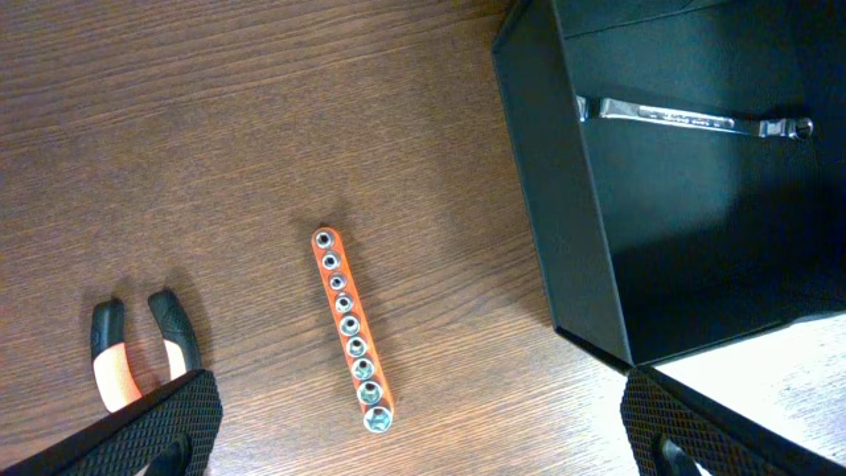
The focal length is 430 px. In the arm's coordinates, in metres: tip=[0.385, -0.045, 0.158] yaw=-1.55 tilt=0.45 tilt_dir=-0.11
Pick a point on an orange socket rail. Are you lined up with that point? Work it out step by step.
Orange socket rail: pixel (374, 396)
Going straight down, the gripper lands at: (405, 292)
Error right in the picture ~ -0.017 m
Error up in the picture ~ -0.056 m
Picture right, in the arm's axes = (cos(yaw), sin(yaw)) = (cos(-1.55), sin(-1.55)) = (0.021, -1.000)
Picture up, in the arm's axes = (-sin(yaw), cos(yaw)) = (1.000, 0.021)
Move = error right * picture right + error up * picture up = -0.017 * (0.021, -1.000) + (-0.056) * (1.000, 0.021) = (-0.056, 0.016) m
Target = tip + move = (0.385, -0.045) + (-0.056, 0.016) = (0.329, -0.029) m
Length of the move = sqrt((-0.056)**2 + 0.016**2) = 0.058 m
Lined up (within 0.02 m)? 0.058 >= 0.02, so no
